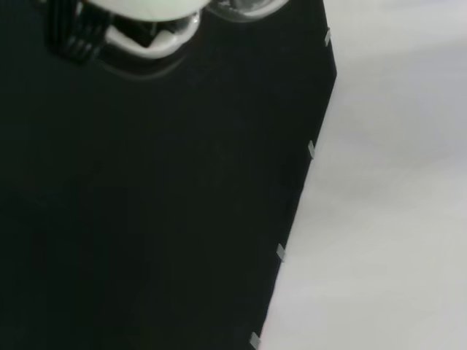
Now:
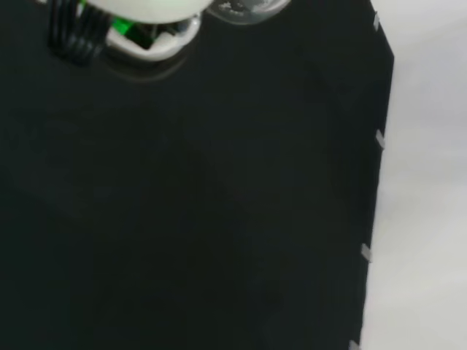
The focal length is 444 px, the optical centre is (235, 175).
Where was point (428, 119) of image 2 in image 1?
[356, 139]
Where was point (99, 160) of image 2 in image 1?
[48, 129]
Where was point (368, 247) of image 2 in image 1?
[283, 248]
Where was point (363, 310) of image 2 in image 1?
[269, 305]
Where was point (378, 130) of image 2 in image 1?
[310, 141]
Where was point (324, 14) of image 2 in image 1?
[282, 22]
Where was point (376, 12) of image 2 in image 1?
[328, 29]
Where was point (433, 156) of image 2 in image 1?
[353, 173]
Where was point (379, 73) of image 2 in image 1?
[320, 87]
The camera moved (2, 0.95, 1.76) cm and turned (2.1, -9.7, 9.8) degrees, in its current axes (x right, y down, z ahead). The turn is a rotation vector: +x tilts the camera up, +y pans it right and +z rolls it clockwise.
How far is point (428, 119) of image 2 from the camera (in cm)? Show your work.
Same point in image 1: (356, 139)
Lens distortion: small
Without the rotation = (356, 139) rotated by (-2.1, 9.7, -9.8) degrees = (433, 126)
Parallax in y = 126 - 119 = 7 px, too small to triangulate
Estimated depth: about 86.8 cm
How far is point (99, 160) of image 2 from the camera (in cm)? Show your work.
Same point in image 1: (48, 129)
Lens distortion: small
Without the rotation = (48, 129) rotated by (-2.1, 9.7, -9.8) degrees = (128, 172)
Parallax in x = 128 - 99 = 29 px
Pixels from centre = 128 - 235 = -107 px
Depth = (focal length * move right - pixels from centre * move ahead) / parallax = (444 * 2 - (-107) * 1.76) / 29 = (888 - (-188.32)) / 29 = 1076.32 / 29 = 37.1 cm
